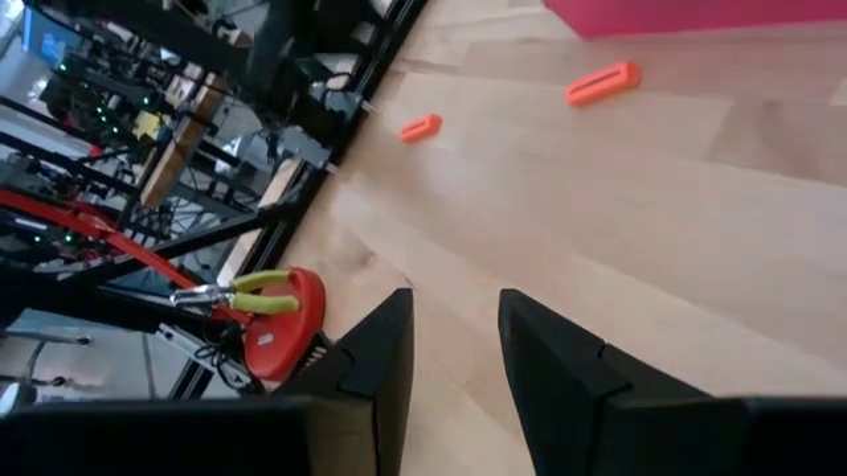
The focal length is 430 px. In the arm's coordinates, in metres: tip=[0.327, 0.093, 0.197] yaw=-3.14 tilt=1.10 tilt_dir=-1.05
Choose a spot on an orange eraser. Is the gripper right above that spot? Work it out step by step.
Orange eraser: at (618, 78)
Spot straight below the gripper: (701, 406)
Offset right in the picture ≈ 0.014 m, ignoring height (the point only appears left of the landing spot because of the viewpoint)
Offset up in the picture ≈ 0.250 m
Picture right, in the arm's axes = (cos(yaw), sin(yaw)) = (cos(-3.14), sin(-3.14)) = (-1.000, -0.002)
Picture up, in the arm's axes = (-sin(yaw), cos(yaw)) = (0.002, -1.000)
Move = offset right · picture right + offset up · picture up = 0.014 · (-1.000, -0.002) + 0.250 · (0.002, -1.000) = (-0.013, -0.250) m
Target = tip + move = (0.327, 0.093) + (-0.013, -0.250) = (0.314, -0.157) m
Length of the move = √((-0.013)² + (-0.250)²) = 0.250 m
Lined up (within 0.02 m)? 0.250 ≥ 0.02, so no
